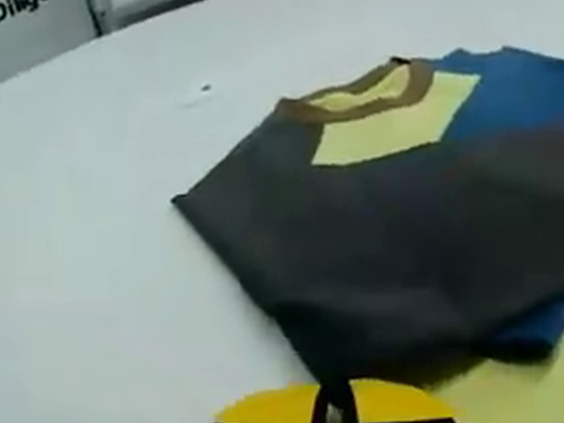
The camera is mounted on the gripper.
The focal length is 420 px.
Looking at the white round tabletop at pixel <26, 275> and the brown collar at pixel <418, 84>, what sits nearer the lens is the white round tabletop.
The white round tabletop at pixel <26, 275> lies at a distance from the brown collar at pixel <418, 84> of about 12 inches.
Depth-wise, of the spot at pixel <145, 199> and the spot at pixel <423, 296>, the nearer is the spot at pixel <423, 296>.
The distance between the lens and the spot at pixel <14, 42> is 75 inches.
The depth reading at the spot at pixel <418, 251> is 7 inches.
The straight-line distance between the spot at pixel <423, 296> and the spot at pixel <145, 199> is 7 inches.
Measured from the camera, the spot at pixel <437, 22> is 18 inches away.
